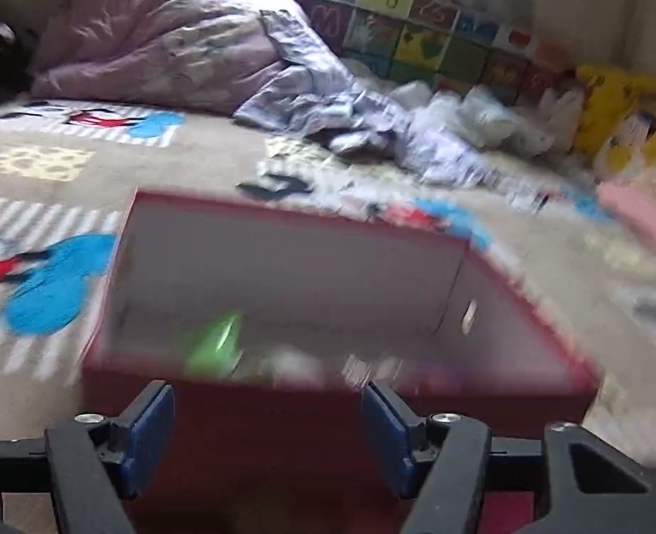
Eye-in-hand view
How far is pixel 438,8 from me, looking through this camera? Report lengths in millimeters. 1633 millimeters
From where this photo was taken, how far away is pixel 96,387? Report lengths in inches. 8.0 inches
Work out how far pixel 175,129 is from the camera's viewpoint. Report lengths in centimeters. 94.9 centimeters
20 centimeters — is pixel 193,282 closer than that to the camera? no
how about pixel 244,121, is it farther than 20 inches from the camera yes
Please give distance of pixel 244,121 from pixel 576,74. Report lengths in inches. 54.5 inches
